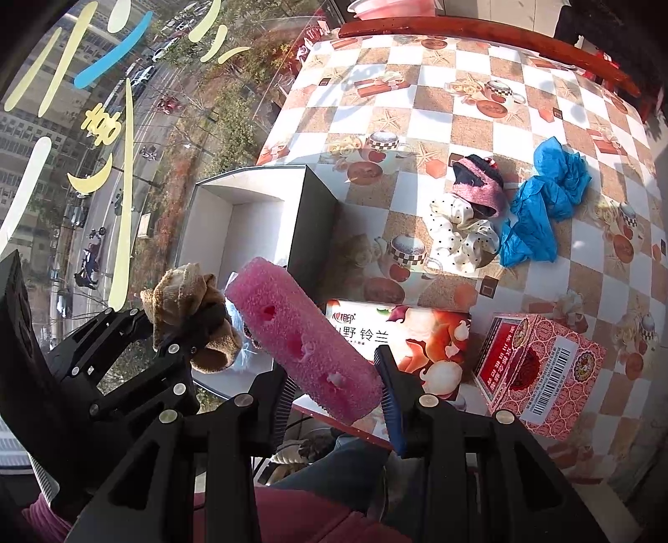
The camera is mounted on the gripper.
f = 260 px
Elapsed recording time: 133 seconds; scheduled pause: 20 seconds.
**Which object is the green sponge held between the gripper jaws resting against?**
The sponge is pink, not green.

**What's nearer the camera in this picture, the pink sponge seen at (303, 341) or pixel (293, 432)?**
the pink sponge seen at (303, 341)

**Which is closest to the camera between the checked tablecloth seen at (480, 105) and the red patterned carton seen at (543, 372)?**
the red patterned carton

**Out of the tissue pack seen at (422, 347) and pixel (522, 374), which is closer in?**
pixel (522, 374)

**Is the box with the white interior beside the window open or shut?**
The box is open.

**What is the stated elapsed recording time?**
The stated elapsed recording time is 133 seconds.

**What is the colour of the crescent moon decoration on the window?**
The crescent moon decoration is yellow.

